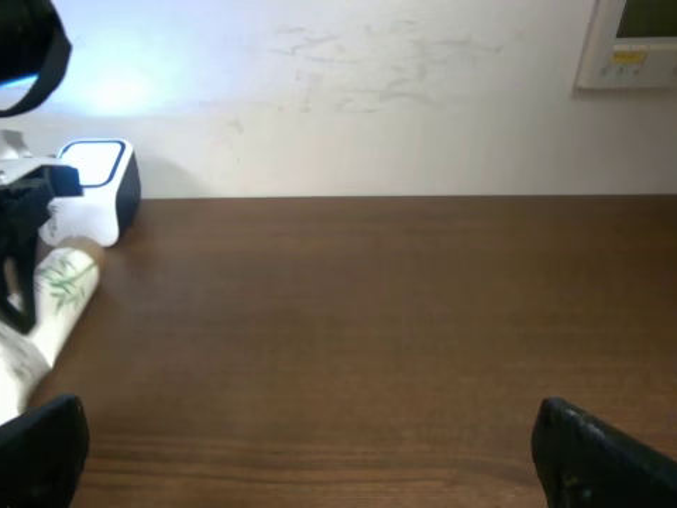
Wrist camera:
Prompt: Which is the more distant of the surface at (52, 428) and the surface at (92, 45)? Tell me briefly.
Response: The surface at (92, 45).

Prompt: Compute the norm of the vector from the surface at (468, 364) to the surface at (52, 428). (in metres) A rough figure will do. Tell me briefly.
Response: Looks like 0.32 meters.

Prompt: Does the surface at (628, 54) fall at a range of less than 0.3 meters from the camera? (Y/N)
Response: N

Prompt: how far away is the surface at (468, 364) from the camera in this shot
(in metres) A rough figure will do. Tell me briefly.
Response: About 0.35 meters.

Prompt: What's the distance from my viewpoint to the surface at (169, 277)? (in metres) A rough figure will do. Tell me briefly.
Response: I'd estimate 0.45 meters.

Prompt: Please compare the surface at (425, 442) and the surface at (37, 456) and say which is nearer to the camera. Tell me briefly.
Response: The surface at (37, 456) is nearer the lens.

